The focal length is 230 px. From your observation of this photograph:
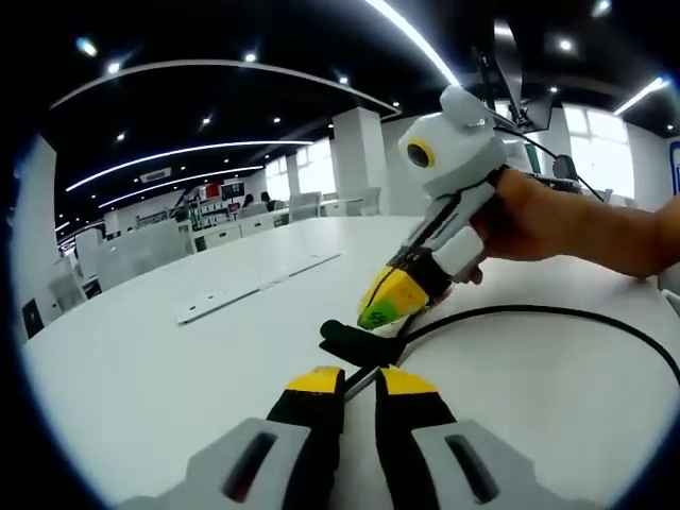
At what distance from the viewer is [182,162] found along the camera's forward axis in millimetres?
4337

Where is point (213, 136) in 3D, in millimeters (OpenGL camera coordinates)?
(-3272, 2867, -3754)

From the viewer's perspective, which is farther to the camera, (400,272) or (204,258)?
(204,258)

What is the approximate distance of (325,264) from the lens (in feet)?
1.27

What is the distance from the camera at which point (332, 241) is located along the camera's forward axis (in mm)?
556

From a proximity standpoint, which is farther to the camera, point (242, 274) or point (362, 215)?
point (362, 215)

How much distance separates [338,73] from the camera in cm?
264.9

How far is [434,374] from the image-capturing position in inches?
5.09

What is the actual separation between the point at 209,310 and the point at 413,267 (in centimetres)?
26.8

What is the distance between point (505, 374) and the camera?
0.11 m

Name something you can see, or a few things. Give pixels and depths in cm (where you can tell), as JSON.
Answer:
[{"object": "long flat white strip", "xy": [260, 285], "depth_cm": 32.0}, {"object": "white tabletop", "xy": [159, 372]}, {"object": "thin black cable", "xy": [553, 310]}]

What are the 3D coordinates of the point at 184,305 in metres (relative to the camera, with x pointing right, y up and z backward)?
(-0.269, -0.068, -0.270)

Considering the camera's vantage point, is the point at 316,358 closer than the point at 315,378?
No

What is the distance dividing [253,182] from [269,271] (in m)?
6.83

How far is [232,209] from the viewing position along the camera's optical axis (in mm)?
4762

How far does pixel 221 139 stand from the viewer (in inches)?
160.83

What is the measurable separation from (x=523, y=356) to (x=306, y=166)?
7.04 meters

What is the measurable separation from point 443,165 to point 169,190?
8.01 metres
